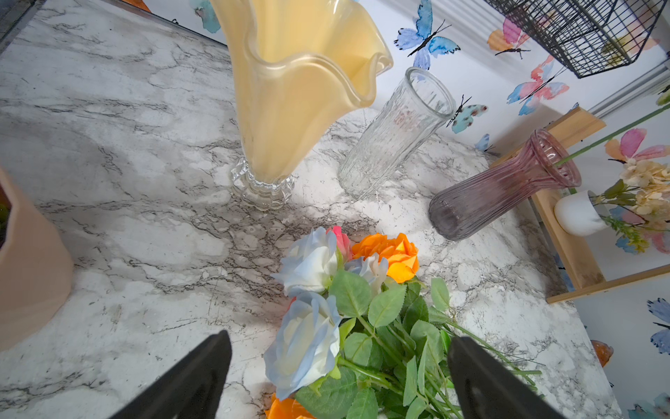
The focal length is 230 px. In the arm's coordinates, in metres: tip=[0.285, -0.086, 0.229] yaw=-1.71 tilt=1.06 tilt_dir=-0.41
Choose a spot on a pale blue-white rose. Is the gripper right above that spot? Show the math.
Pale blue-white rose: at (303, 350)
Going straight down, the gripper lands at: (274, 353)
Gap right in the picture: about 0.017 m
Gap up in the picture: about 0.002 m
Picture right, in the arm's axes = (cos(yaw), sin(yaw)) = (cos(-1.71), sin(-1.71)) = (-0.139, -0.990)
Picture up, in the arm's axes = (-sin(yaw), cos(yaw)) = (0.990, -0.139)
Move = gap right * picture right + gap up * picture up = 0.017 * (-0.139, -0.990) + 0.002 * (0.990, -0.139) = (0.000, -0.017) m
Target = tip + move = (0.285, -0.086) + (0.000, -0.017) = (0.285, -0.103) m
Length of the move = sqrt(0.000^2 + (-0.017)^2) = 0.017 m
Lined up (within 0.02 m)? 0.017 < 0.02, so yes
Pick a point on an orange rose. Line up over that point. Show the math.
Orange rose: at (399, 250)
Going straight down, the gripper lands at: (274, 353)
Gap right in the picture: about 0.142 m
Gap up in the picture: about 0.107 m
Picture right, in the arm's axes = (cos(yaw), sin(yaw)) = (cos(-1.71), sin(-1.71)) = (-0.139, -0.990)
Picture up, in the arm's axes = (-sin(yaw), cos(yaw)) = (0.990, -0.139)
Move = gap right * picture right + gap up * picture up = 0.142 * (-0.139, -0.990) + 0.107 * (0.990, -0.139) = (0.086, -0.155) m
Target = tip + move = (0.285, -0.086) + (0.086, -0.155) = (0.371, -0.241) m
Length of the move = sqrt(0.086^2 + (-0.155)^2) = 0.177 m
Lined up to begin with (within 0.02 m)? 0.177 >= 0.02, so no
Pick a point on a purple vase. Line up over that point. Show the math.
Purple vase: at (478, 199)
Going straight down, the gripper lands at: (274, 353)
Gap right in the picture: about 0.313 m
Gap up in the picture: about 0.218 m
Picture right, in the arm's axes = (cos(yaw), sin(yaw)) = (cos(-1.71), sin(-1.71)) = (-0.139, -0.990)
Picture up, in the arm's axes = (-sin(yaw), cos(yaw)) = (0.990, -0.139)
Move = gap right * picture right + gap up * picture up = 0.313 * (-0.139, -0.990) + 0.218 * (0.990, -0.139) = (0.172, -0.340) m
Target = tip + move = (0.285, -0.086) + (0.172, -0.340) = (0.457, -0.426) m
Length of the move = sqrt(0.172^2 + (-0.340)^2) = 0.381 m
Lined up to begin with (within 0.02 m)? 0.381 >= 0.02, so no
